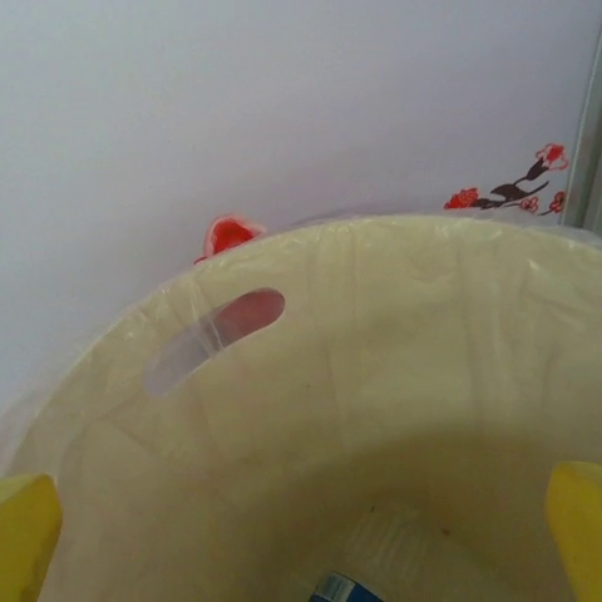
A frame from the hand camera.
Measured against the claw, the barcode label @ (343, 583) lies right.
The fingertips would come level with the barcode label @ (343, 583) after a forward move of 0.15 metres.
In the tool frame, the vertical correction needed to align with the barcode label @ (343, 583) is 0.24 metres down.
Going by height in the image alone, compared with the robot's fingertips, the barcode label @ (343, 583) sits lower.
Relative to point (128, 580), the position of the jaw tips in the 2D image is higher.
